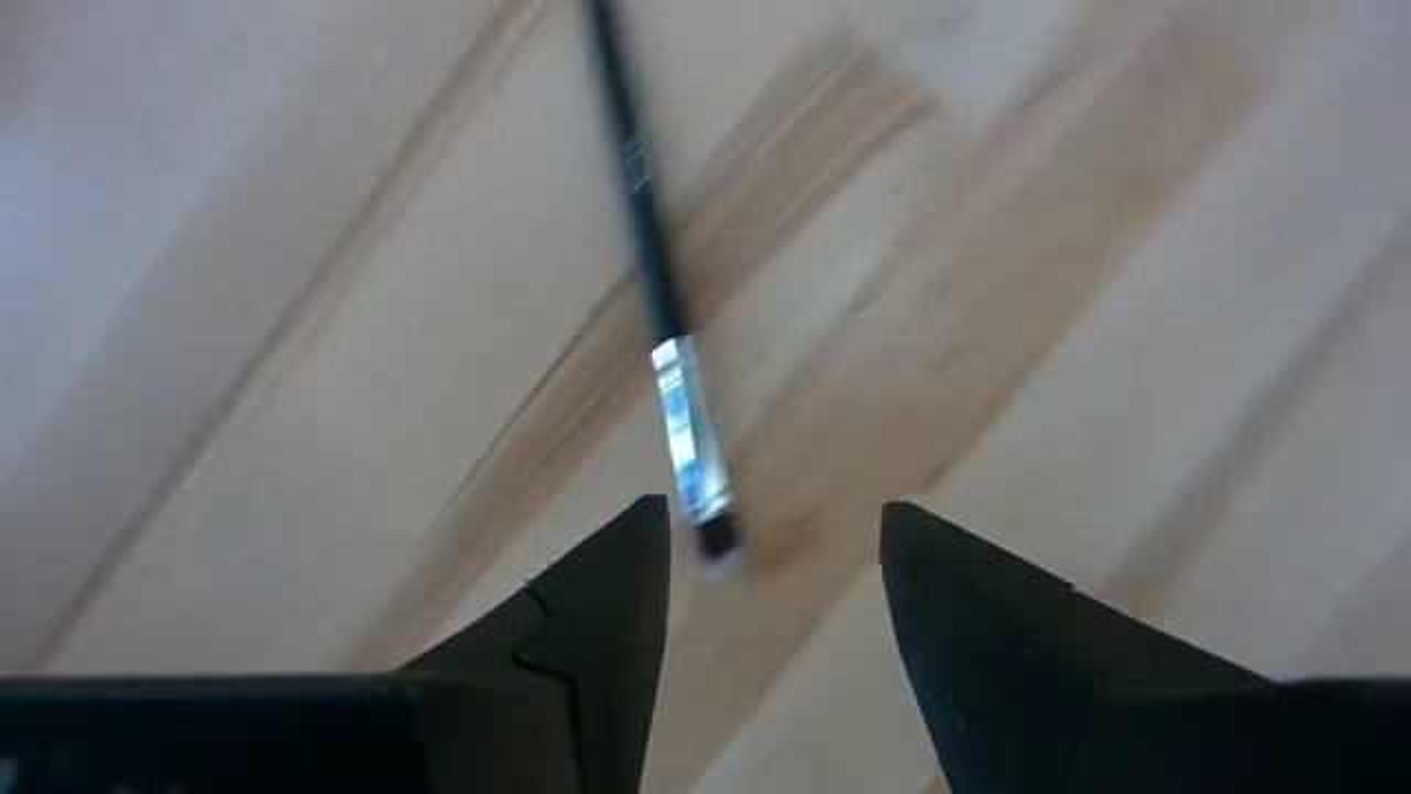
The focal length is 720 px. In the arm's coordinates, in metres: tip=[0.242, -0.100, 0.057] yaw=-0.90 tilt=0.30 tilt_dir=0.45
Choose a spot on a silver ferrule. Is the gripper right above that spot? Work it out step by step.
Silver ferrule: at (697, 462)
Where the gripper would land: (740, 473)
Error right in the picture ≈ -0.010 m
Error up in the picture ≈ 0.003 m
Picture right, in the arm's axes = (cos(yaw), sin(yaw)) = (cos(-0.90), sin(-0.90)) = (0.622, -0.783)
Picture up, in the arm's axes = (-sin(yaw), cos(yaw)) = (0.783, 0.622)
Move = error right * picture right + error up * picture up = -0.010 * (0.622, -0.783) + 0.003 * (0.783, 0.622) = (-0.004, 0.010) m
Target = tip + move = (0.242, -0.100) + (-0.004, 0.010) = (0.238, -0.090) m
Distance to move = sqrt((-0.004)^2 + 0.010^2) = 0.011 m
Lined up (within 0.02 m)? 0.011 < 0.02, so yes
